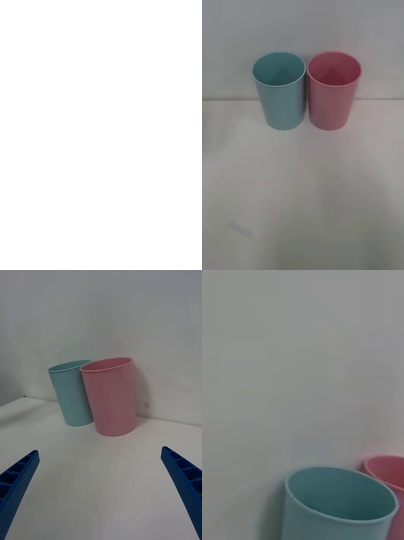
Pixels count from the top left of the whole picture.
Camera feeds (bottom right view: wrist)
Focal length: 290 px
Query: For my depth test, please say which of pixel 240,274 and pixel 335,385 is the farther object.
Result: Pixel 335,385, I'd say.
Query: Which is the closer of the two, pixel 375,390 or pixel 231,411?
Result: Pretty sure it's pixel 231,411.
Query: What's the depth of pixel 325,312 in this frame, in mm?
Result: It's roughly 430 millimeters from the lens.
